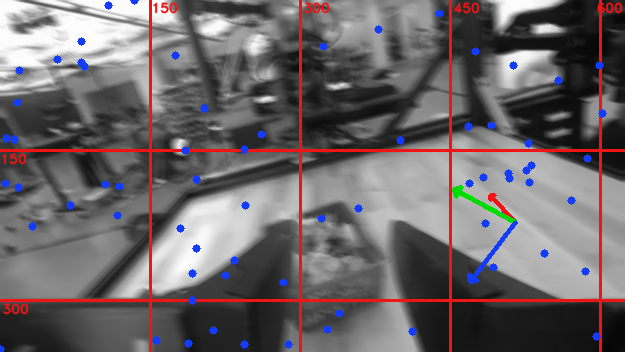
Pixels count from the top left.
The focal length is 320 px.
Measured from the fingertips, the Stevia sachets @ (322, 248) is 10.0 inches away.
